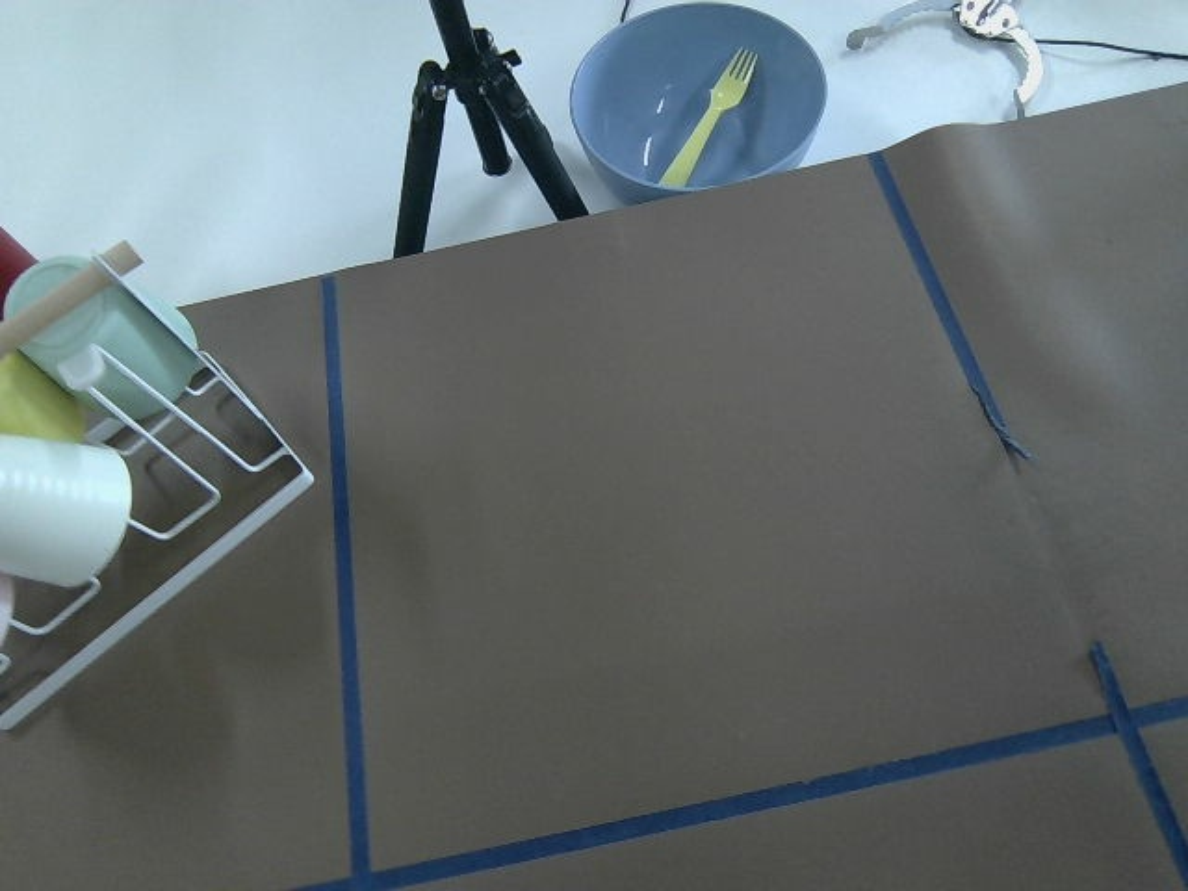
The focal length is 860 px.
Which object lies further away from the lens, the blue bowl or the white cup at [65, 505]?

the blue bowl

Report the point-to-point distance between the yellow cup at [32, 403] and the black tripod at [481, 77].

0.334 m

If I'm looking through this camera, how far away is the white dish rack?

0.551 m

